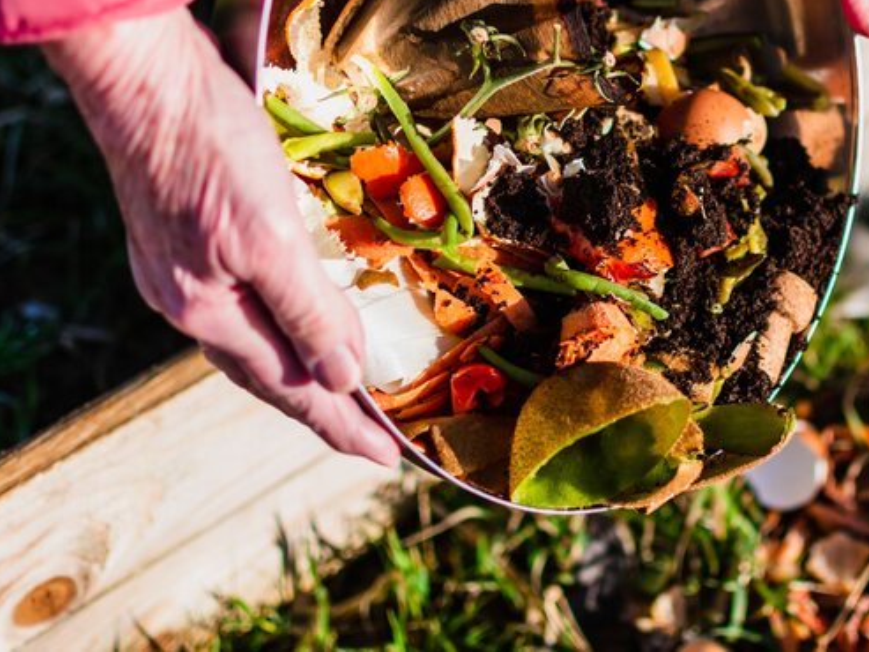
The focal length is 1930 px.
The object referred to as the green bean pod seen at (425, 152) is roughly 0.063 m long.
The real-world width of the white scrap of food seen at (397, 335) is close to 0.031 m.
The picture puts the white scrap of food seen at (397, 335) at a depth of 0.615 m.
The camera is separated from the green bean pod seen at (425, 152) by 0.619 m.
